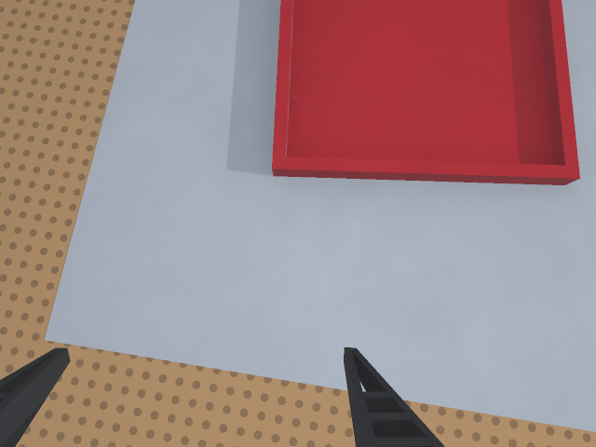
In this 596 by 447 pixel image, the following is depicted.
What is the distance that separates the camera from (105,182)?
0.240 metres

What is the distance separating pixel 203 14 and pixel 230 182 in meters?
0.115

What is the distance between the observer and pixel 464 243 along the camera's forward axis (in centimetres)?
22.9

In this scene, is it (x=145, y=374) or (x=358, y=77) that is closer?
(x=145, y=374)

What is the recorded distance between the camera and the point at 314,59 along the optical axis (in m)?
0.250

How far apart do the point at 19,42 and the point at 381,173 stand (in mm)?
245

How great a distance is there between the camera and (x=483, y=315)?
0.221 metres

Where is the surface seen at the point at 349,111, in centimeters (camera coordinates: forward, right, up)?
(24.3, 3.1, 6.7)

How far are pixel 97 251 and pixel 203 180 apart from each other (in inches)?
2.86

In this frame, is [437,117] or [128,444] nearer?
[128,444]

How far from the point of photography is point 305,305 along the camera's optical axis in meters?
0.224

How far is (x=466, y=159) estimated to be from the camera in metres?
0.236

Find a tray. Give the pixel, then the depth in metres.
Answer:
(425, 91), 0.245 metres

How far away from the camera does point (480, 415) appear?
8.33 inches

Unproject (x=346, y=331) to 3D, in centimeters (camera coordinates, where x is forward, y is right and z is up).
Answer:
(22.1, 2.7, -5.9)

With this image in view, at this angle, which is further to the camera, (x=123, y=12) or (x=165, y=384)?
(x=123, y=12)

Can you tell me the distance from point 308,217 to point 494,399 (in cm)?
13.8

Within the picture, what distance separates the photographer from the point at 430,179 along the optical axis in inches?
9.18
